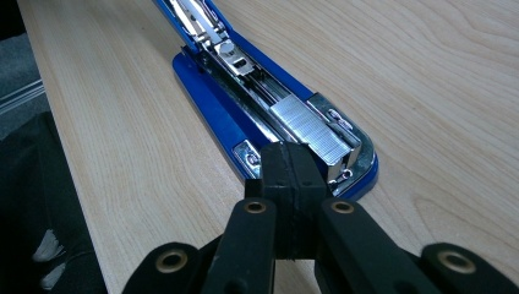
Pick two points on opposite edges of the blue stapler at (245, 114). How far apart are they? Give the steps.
Actual size: about 5.4 cm
Opposite edges: (220, 144), (283, 70)
Apparent size = sqrt((283 - 220)^2 + (144 - 70)^2) = 97 px
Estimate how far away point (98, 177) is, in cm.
14.3
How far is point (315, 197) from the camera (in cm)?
7.5
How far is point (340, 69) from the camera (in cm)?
16.2
